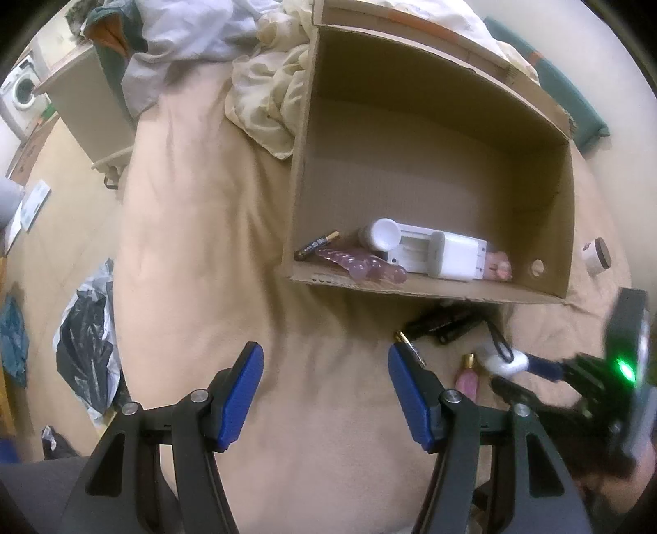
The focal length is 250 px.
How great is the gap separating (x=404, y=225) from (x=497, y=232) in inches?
5.56

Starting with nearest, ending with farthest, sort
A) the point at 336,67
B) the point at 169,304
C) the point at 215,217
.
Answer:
the point at 336,67 < the point at 169,304 < the point at 215,217

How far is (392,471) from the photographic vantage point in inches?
7.09

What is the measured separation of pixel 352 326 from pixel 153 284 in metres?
0.187

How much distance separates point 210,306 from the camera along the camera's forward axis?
0.199 m

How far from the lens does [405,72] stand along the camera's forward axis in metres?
0.151

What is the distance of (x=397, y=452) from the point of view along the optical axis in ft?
0.612

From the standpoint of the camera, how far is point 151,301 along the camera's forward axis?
19.1 cm

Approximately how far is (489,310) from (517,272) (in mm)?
71

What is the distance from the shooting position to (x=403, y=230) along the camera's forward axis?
222 mm

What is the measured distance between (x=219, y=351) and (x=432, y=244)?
21.0 centimetres

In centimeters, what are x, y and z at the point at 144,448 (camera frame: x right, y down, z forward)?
(-5.6, 5.2, 5.0)

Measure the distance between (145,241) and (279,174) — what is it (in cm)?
15.5

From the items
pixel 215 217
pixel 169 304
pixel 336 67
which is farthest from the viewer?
pixel 215 217

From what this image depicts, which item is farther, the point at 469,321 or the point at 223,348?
the point at 469,321

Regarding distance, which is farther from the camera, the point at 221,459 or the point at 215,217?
the point at 215,217

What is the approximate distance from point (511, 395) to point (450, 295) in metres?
0.114

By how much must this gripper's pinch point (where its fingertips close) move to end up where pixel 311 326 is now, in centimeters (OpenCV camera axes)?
(-1.2, 0.5, 7.9)

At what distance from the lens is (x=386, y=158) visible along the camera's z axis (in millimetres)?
230

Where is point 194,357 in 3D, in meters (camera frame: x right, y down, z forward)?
(-0.110, 0.065, 0.185)

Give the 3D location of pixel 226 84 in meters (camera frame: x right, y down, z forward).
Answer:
(-0.153, -0.299, 0.281)

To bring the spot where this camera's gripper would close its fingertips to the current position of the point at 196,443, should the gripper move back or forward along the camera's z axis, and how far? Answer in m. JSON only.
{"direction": "back", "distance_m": 0.079}

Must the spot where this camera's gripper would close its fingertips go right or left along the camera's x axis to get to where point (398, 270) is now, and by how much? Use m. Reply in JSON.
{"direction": "right", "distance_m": 0.045}

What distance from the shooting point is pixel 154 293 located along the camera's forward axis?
0.194 m

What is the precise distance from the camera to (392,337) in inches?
8.58

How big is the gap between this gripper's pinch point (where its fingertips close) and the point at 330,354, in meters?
0.080
